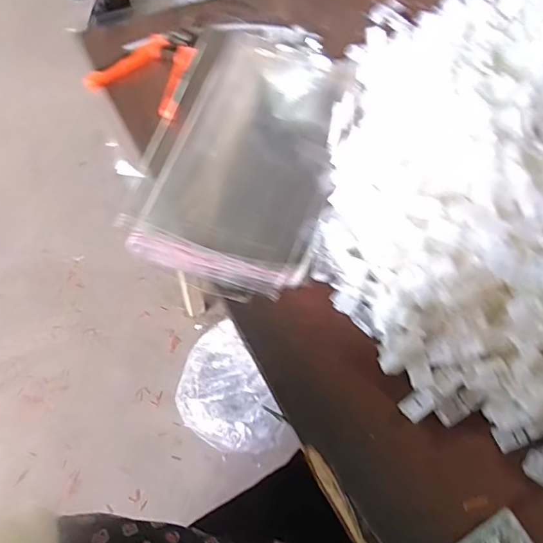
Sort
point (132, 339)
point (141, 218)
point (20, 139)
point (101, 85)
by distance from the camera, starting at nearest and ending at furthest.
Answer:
1. point (141, 218)
2. point (101, 85)
3. point (132, 339)
4. point (20, 139)

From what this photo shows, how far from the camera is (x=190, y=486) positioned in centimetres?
107.7

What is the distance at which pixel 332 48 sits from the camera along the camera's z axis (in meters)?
0.713

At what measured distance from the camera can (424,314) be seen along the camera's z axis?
0.449 metres

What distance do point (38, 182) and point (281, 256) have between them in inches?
45.95

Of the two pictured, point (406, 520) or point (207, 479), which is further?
point (207, 479)

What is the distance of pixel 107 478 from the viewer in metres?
1.050

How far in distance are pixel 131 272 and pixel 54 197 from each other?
35.3 cm

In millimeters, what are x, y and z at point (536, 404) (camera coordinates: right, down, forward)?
(226, 113, 403)

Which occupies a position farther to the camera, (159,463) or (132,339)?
(132,339)

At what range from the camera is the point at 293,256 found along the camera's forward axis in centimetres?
50.3

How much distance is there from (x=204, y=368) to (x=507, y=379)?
775 millimetres

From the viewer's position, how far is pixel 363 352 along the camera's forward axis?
1.537 feet

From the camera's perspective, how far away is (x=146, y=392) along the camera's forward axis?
44.41 inches

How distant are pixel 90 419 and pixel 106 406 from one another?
4.5cm

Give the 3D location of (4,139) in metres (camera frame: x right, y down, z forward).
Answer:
(-0.843, -0.416, 1.487)

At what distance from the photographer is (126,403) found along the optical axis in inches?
43.91

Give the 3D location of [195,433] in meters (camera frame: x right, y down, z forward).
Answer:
(-0.177, 0.374, 1.090)

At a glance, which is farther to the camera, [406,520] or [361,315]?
[361,315]

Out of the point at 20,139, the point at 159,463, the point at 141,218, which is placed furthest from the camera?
the point at 20,139

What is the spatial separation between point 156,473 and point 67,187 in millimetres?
852

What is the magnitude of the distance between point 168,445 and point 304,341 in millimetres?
738

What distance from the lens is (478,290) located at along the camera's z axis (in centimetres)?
40.8
